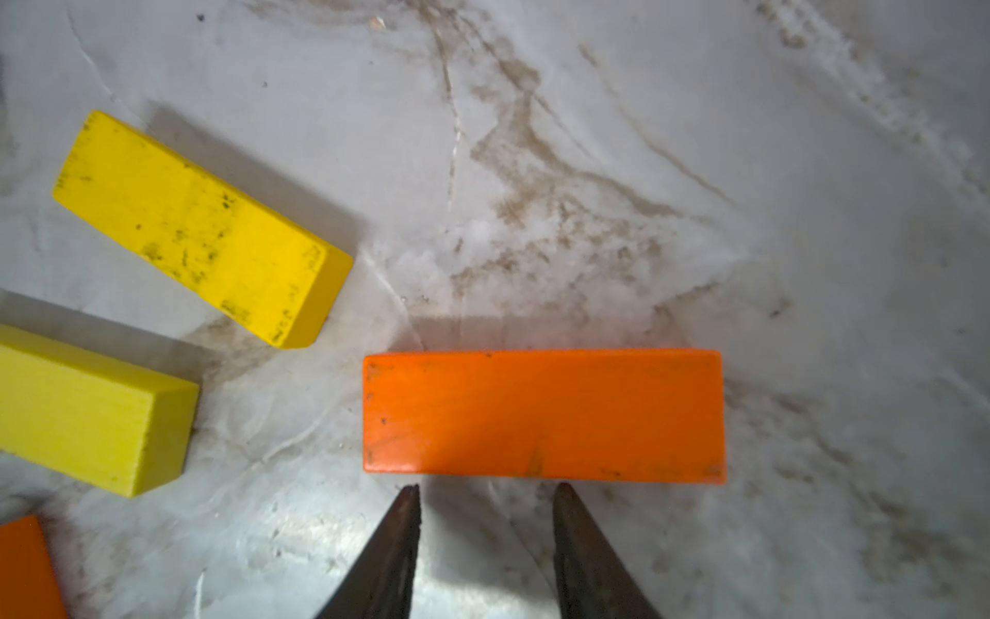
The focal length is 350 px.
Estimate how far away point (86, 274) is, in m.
0.121
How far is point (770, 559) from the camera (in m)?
0.090
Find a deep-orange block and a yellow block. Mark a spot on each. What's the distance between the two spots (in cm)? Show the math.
Deep-orange block: at (616, 416), depth ≈ 8.3 cm
Yellow block: at (242, 256), depth ≈ 9.9 cm
Gap across the image ≈ 10.8 cm
Depth gap = 9.9 - 8.3 = 1.6 cm
Distance = sqrt(gap across the image^2 + depth gap^2) = sqrt(10.8^2 + 1.6^2) = 10.9 cm
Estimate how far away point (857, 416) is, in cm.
8.9
